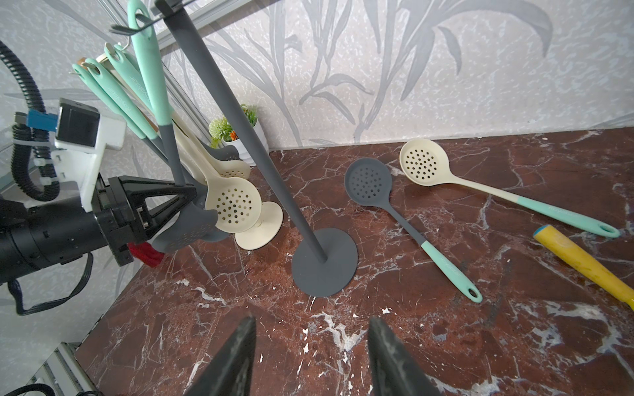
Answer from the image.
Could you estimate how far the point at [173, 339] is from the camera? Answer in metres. approx. 0.474 metres
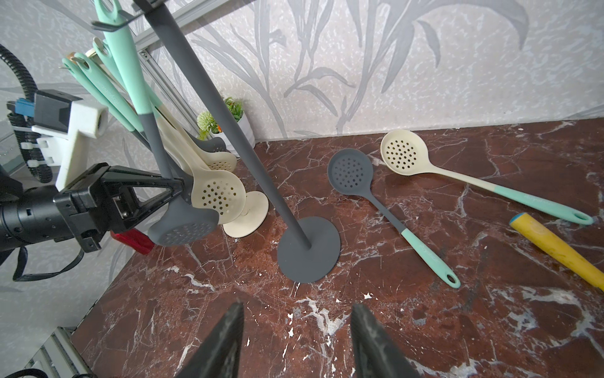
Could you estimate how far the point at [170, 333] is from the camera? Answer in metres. approx. 0.452 metres
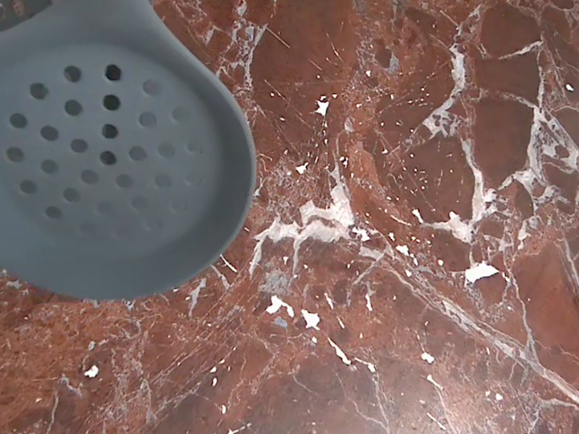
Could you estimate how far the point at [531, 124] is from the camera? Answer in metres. approx. 0.444 metres
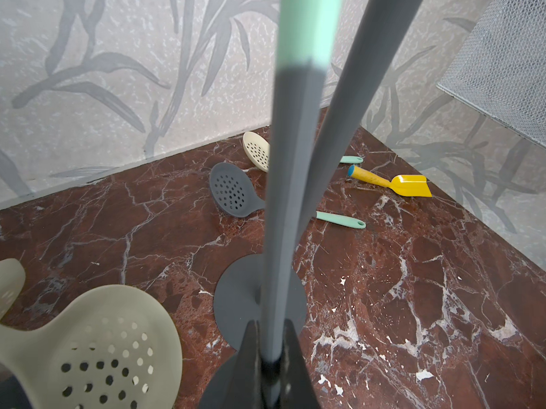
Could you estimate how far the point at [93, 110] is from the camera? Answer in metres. approx. 0.384 metres
